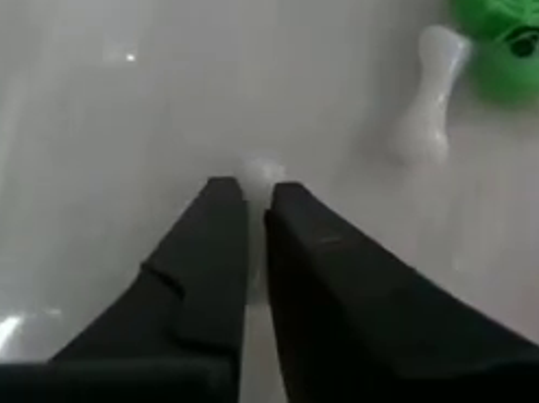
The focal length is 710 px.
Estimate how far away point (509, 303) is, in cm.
11.1
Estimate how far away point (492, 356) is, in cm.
6.0
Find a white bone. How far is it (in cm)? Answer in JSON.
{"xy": [422, 140], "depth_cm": 11.8}
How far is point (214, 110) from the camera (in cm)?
11.8
